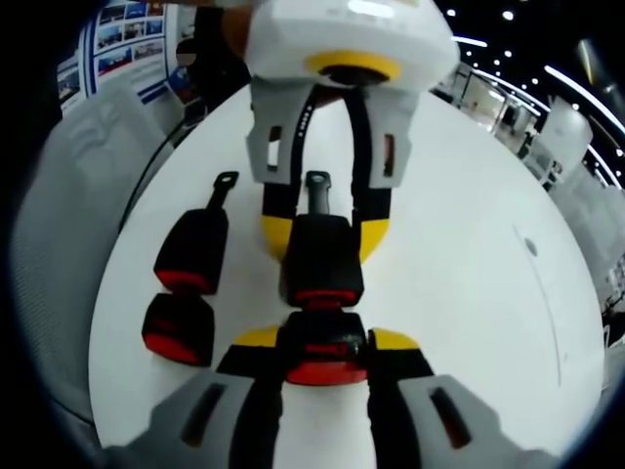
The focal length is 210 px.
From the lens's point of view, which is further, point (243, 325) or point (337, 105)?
point (337, 105)

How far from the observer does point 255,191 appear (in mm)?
217

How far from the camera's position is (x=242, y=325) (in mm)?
132

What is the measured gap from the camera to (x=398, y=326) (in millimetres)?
141

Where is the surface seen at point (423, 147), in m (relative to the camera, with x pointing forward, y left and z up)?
(0.345, -0.208, 0.182)

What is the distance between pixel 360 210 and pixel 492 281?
190 millimetres

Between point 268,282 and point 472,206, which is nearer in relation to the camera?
point 268,282

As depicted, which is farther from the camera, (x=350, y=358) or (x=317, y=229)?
(x=317, y=229)

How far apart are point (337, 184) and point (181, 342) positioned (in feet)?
0.715

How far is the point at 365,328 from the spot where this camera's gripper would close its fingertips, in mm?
34

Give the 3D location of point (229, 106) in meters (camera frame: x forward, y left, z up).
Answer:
(0.415, 0.231, 0.337)

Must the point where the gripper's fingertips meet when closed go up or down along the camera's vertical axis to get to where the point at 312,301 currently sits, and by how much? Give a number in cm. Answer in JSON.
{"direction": "up", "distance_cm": 2.2}

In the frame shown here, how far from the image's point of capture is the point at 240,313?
0.452 feet

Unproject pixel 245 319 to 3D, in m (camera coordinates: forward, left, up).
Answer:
(0.135, 0.053, -0.059)

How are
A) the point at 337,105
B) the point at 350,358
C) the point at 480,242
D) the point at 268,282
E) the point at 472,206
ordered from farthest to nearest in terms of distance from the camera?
1. the point at 337,105
2. the point at 472,206
3. the point at 480,242
4. the point at 268,282
5. the point at 350,358

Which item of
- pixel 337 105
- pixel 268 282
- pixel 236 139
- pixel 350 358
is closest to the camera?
pixel 350 358

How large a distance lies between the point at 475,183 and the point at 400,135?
1.043 ft

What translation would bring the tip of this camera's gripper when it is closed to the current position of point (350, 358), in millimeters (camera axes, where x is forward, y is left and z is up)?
(-27, -13, -3)

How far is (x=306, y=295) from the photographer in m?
0.123

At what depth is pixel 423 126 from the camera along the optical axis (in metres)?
0.440

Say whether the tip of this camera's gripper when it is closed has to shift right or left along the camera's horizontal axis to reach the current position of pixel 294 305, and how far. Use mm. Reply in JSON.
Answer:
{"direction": "left", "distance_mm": 20}

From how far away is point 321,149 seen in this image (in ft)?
0.933

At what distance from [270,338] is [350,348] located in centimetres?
4.3

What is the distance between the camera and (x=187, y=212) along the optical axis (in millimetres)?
159

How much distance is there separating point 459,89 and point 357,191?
5.697 metres

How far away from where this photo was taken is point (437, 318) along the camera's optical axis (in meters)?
0.146

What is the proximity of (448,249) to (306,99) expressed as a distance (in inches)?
7.83
